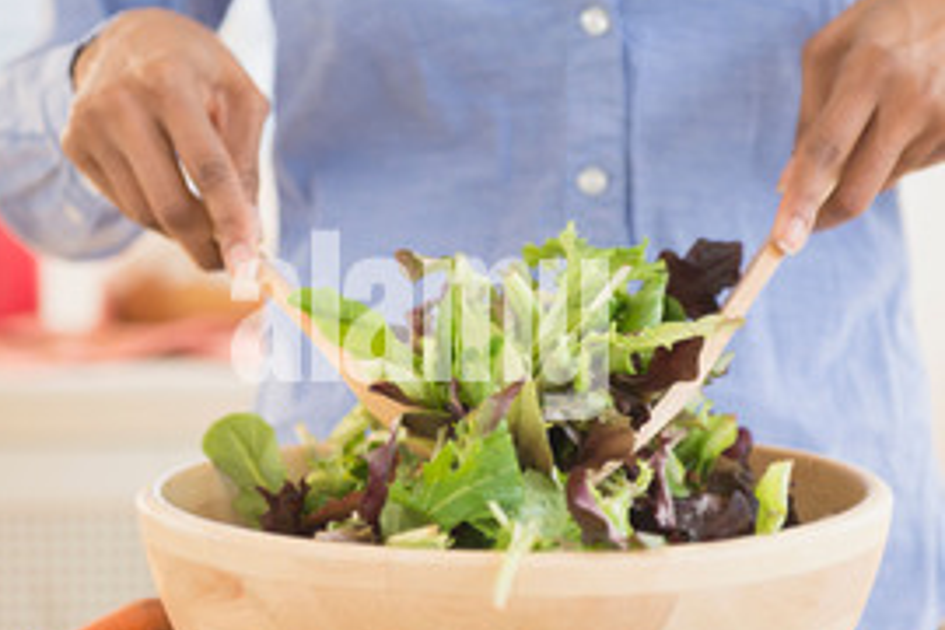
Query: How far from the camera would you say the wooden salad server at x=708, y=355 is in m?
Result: 1.21 m from the camera.
